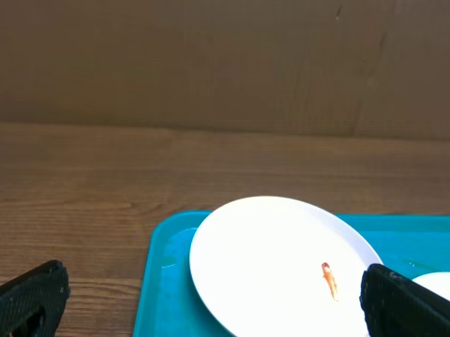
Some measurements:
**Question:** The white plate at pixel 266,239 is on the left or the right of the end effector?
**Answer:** right

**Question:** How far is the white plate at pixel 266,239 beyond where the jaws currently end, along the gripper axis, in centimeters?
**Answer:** 19.7

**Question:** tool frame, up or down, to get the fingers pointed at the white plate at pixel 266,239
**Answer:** down

